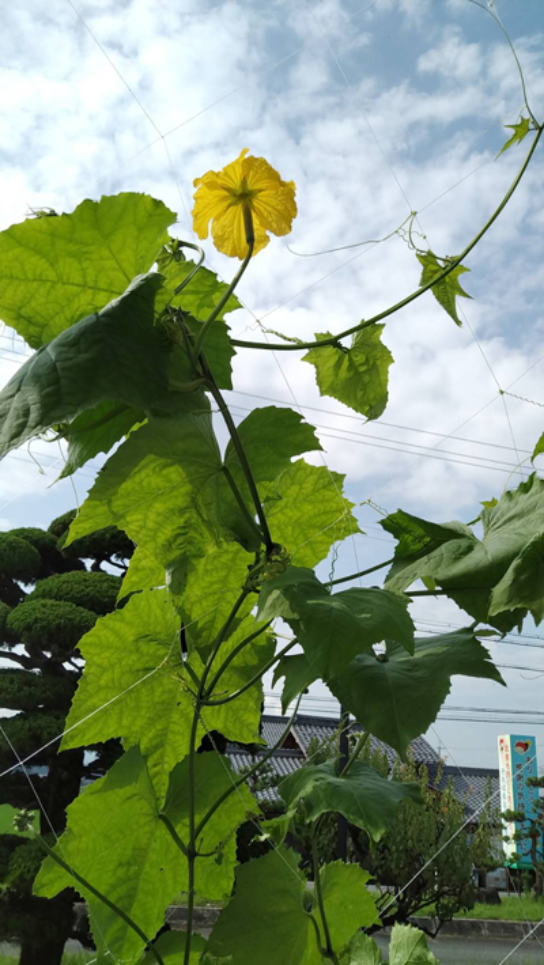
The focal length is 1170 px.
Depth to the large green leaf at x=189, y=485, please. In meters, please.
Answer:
roughly 1.016 m
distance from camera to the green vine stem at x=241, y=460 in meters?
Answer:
roughly 0.989 m
